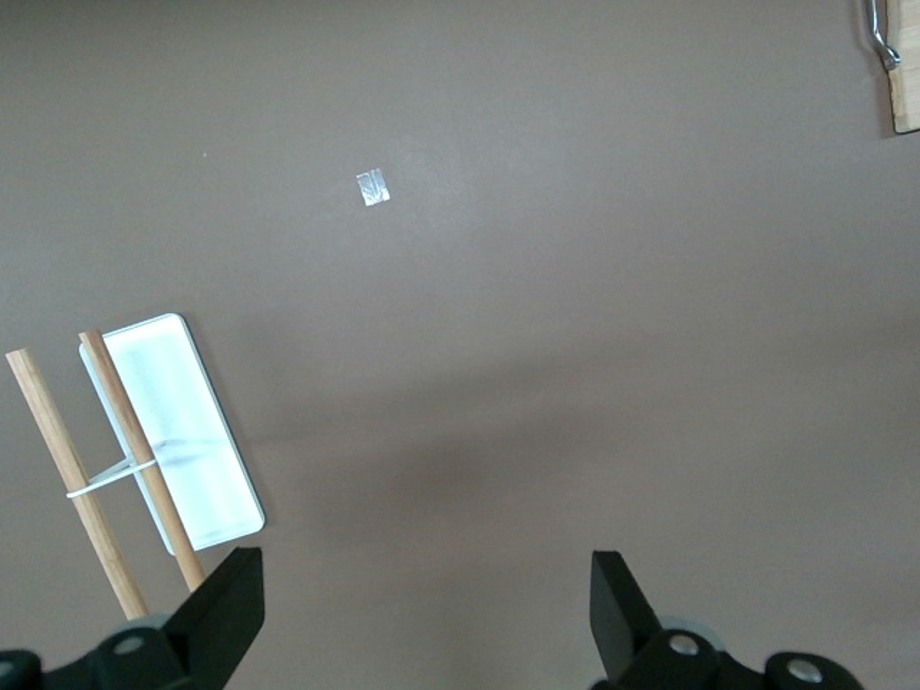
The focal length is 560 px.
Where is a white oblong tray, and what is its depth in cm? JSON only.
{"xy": [154, 355], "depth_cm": 54.9}
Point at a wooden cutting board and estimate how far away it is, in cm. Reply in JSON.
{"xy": [899, 28], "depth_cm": 52.6}
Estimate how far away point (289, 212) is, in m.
0.54
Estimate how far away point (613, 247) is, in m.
0.55
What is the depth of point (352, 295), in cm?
55.1
